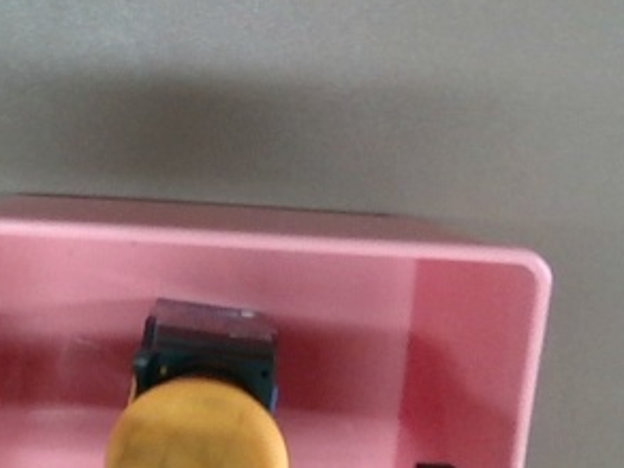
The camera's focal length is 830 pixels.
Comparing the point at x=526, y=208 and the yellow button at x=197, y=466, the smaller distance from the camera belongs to the yellow button at x=197, y=466.
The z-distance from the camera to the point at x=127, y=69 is 229 millimetres.
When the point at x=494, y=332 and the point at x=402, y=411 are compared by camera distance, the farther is the point at x=402, y=411.
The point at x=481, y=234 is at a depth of 259 millimetres.
